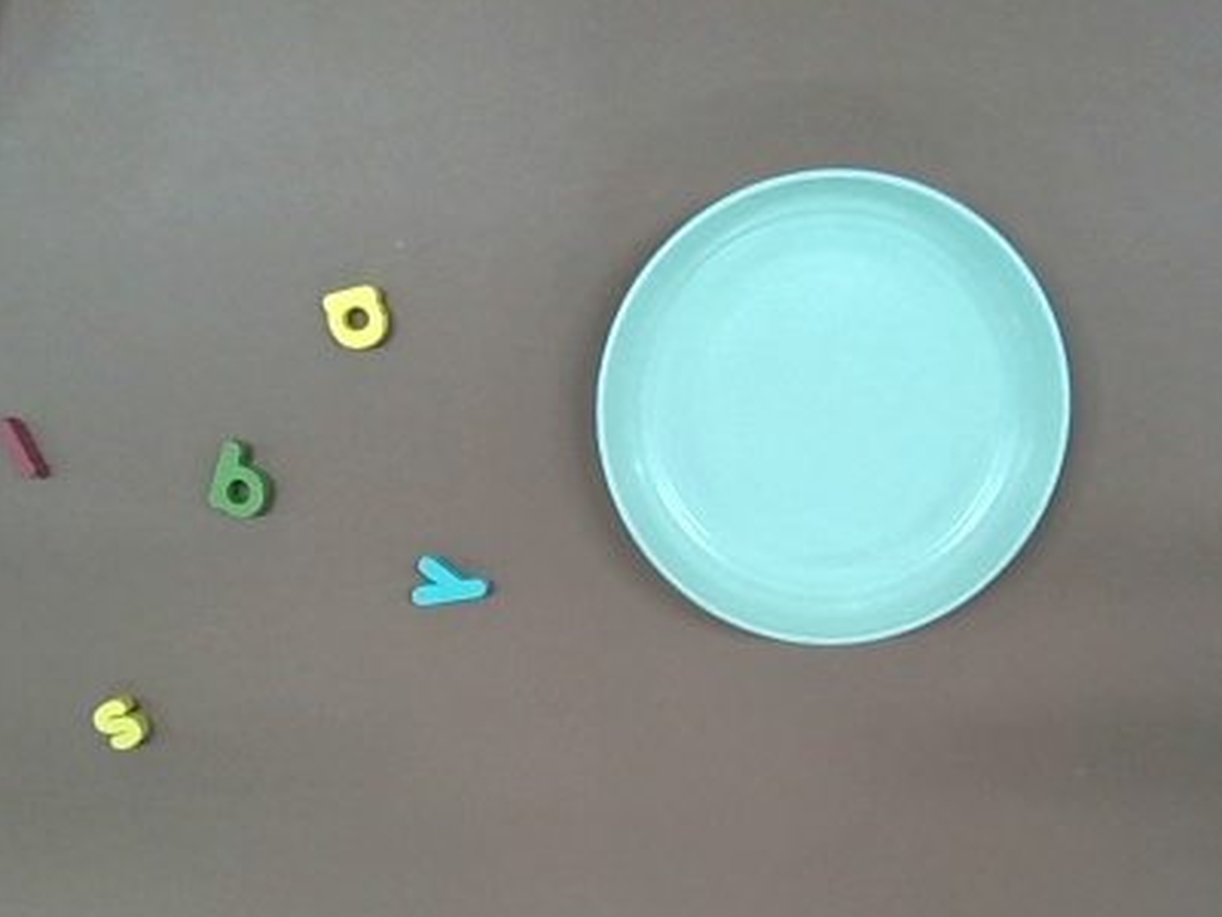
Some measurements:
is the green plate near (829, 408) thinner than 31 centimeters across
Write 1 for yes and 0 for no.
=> 1
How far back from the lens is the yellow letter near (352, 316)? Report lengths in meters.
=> roughly 0.519 meters
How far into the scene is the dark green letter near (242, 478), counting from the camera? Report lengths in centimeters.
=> roughly 53.7 centimeters
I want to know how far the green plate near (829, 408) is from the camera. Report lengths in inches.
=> roughly 20.4 inches
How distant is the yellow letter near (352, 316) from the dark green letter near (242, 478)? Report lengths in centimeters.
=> roughly 9.0 centimeters
